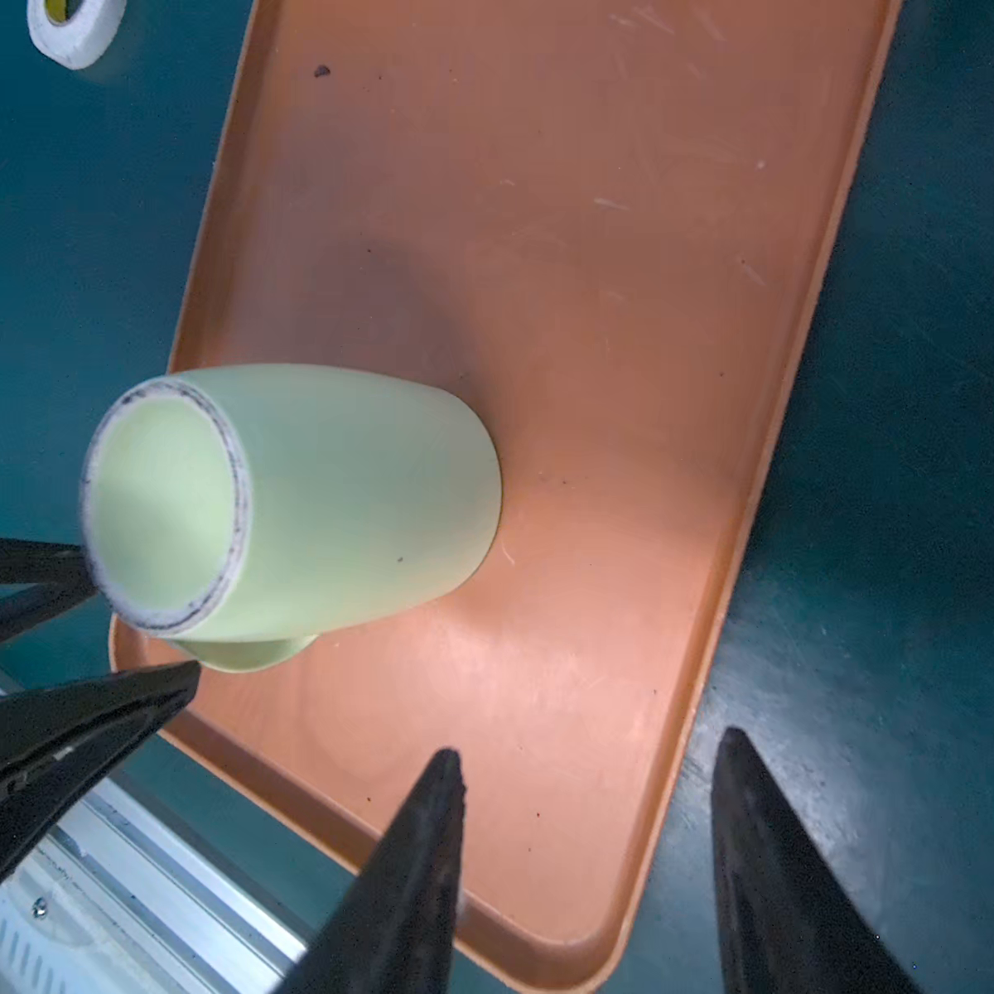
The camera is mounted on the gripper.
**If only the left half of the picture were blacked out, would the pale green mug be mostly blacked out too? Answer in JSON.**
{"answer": "yes"}

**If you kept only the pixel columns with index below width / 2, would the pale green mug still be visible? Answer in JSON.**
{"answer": "yes"}

